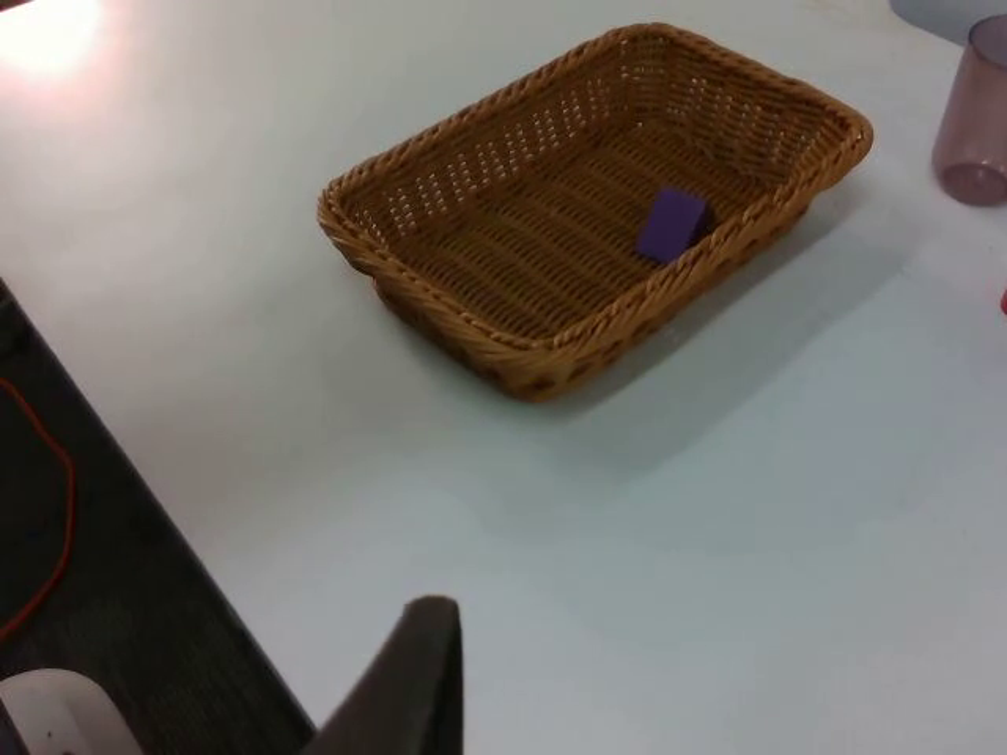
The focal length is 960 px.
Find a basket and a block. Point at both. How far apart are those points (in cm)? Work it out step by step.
Basket: pixel (471, 324), depth ~ 46.4 cm
Block: pixel (674, 224), depth ~ 55.9 cm
Offset across the image ~ 13.3 cm
Depth offset = 55.9 - 46.4 = 9.5 cm
Distance = sqrt(offset across the image**2 + depth offset**2) = sqrt(13.3**2 + 9.5**2) = 16.3 cm
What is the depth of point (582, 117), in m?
0.641
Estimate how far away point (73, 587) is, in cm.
130.7
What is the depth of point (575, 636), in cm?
42.0
